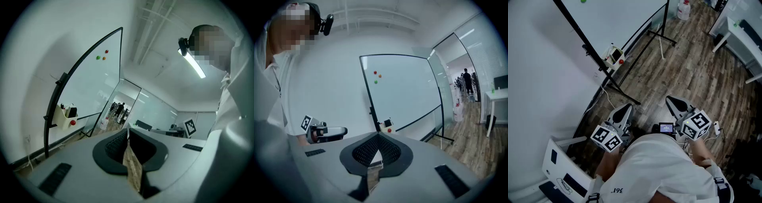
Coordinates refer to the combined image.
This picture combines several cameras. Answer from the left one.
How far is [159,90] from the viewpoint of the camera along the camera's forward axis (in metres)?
2.602

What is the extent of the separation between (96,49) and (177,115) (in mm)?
3837

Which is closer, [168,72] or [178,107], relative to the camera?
[168,72]

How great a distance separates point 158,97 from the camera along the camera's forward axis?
2.513 m

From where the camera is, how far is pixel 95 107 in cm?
84.7

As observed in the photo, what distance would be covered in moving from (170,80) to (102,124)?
355.1 centimetres

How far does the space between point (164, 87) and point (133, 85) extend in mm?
1570

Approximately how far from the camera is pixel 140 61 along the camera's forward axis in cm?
242.7

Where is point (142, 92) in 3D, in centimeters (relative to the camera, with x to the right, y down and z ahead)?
(66.6, -34.4, 250.3)

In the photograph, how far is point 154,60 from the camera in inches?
84.29

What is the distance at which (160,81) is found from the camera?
2.610m

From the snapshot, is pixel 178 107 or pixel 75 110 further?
pixel 178 107

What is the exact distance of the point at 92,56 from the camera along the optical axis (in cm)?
30.9

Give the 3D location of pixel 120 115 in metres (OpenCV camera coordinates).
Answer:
(-0.456, 0.979, 3.824)

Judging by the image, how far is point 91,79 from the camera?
43.7 cm

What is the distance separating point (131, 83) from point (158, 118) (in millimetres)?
1934

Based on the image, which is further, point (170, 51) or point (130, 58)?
point (130, 58)
